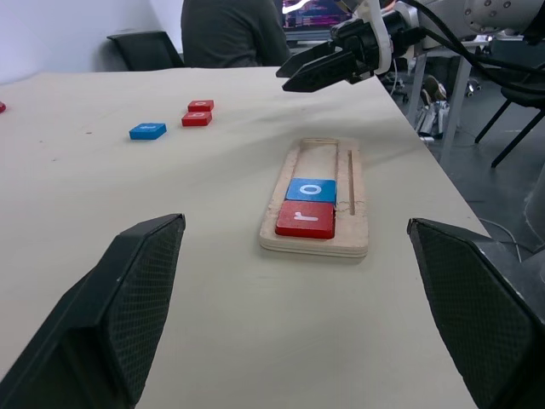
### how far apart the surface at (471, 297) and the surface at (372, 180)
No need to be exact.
~20 centimetres

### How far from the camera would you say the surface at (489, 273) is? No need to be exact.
~7 centimetres

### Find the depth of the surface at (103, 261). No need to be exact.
~7 centimetres

